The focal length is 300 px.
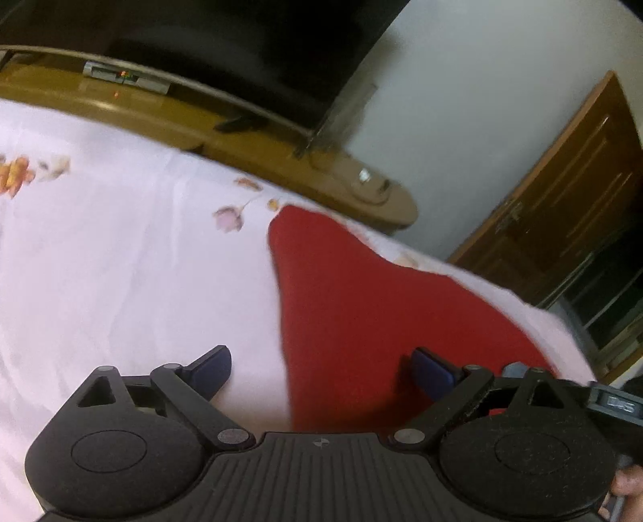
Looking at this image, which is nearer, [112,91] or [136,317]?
[136,317]

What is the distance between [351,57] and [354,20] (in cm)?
9.4

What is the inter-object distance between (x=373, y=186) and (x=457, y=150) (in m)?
0.474

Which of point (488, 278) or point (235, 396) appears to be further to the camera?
point (488, 278)

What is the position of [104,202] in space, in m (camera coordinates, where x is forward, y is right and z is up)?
(0.170, -0.164, 0.056)

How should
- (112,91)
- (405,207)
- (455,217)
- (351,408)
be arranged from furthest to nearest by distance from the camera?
(455,217)
(405,207)
(112,91)
(351,408)

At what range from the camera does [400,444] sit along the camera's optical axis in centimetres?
6.0

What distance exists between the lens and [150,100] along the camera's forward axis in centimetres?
49.3

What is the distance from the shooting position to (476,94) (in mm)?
848

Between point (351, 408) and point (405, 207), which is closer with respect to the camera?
point (351, 408)

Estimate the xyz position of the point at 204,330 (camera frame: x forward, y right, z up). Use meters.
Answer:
(0.162, -0.072, -0.030)

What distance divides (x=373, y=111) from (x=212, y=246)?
2.871 feet

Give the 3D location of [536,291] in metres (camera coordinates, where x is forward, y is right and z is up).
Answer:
(1.527, 1.272, -0.077)

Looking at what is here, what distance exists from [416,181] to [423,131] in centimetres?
21.1

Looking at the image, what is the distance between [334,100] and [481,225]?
928 mm

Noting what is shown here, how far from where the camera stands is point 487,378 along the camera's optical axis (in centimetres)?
8.5

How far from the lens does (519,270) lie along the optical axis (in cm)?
136.1

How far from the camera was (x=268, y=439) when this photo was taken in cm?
6.1

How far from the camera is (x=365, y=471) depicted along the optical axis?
5.1 centimetres

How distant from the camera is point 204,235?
214 mm

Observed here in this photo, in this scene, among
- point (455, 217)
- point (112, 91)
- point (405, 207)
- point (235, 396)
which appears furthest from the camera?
point (455, 217)

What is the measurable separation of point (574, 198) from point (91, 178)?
5.623ft

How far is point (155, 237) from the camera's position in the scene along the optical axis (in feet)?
0.599
